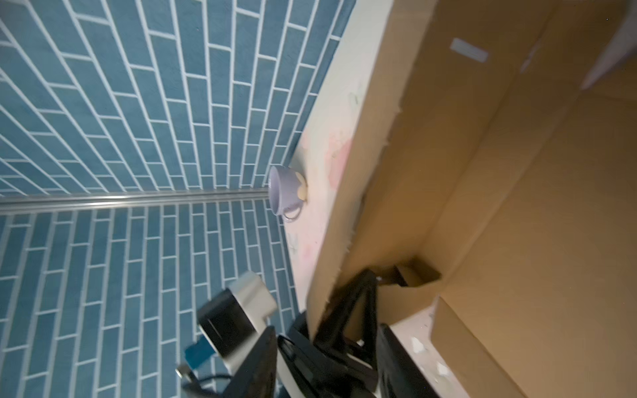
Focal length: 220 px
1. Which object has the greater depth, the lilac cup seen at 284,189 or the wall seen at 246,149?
The wall is the farther one.
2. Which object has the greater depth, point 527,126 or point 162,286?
Point 162,286 is the farther one.
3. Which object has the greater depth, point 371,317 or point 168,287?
Point 168,287 is the farther one.
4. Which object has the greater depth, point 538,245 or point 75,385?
Point 75,385 is the farther one.
